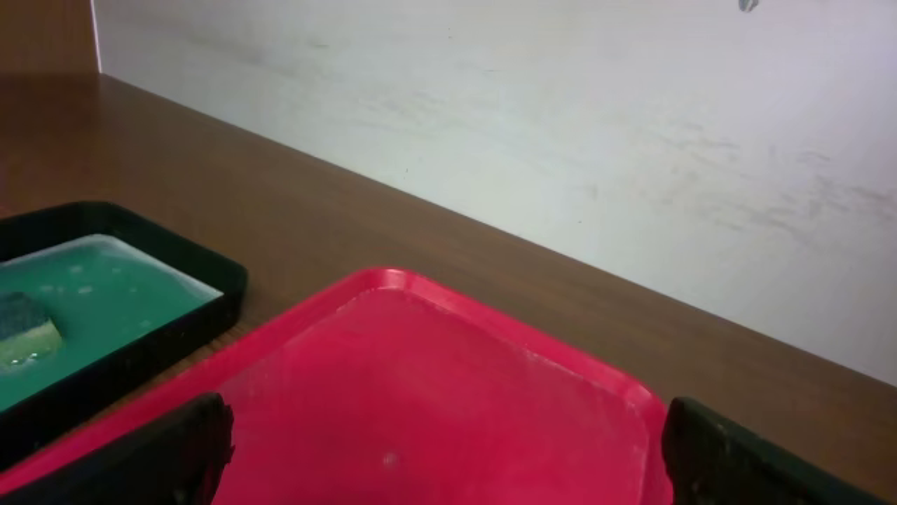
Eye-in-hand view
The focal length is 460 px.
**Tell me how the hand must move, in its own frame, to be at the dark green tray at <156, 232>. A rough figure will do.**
Left 0.26 m, down 0.08 m and forward 0.29 m

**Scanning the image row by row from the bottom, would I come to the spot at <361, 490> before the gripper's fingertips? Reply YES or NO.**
YES

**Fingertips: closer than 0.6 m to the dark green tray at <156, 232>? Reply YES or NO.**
YES

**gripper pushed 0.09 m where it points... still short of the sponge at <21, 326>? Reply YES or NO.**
YES

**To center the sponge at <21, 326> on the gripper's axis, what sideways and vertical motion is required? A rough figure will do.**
Left 0.28 m and down 0.09 m

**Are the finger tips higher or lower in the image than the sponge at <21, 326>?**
Lower

